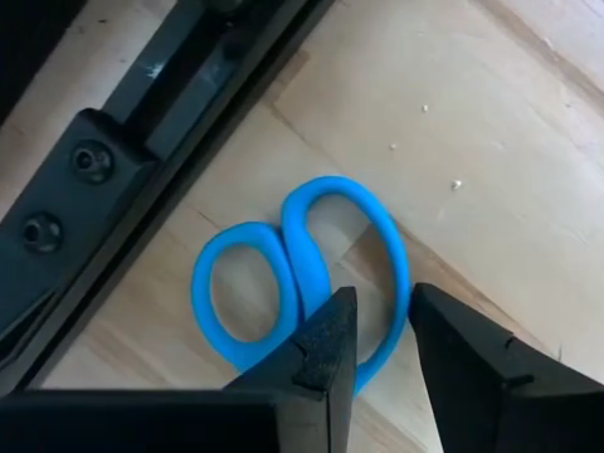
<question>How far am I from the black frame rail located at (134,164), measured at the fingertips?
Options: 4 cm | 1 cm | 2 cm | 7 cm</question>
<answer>7 cm</answer>
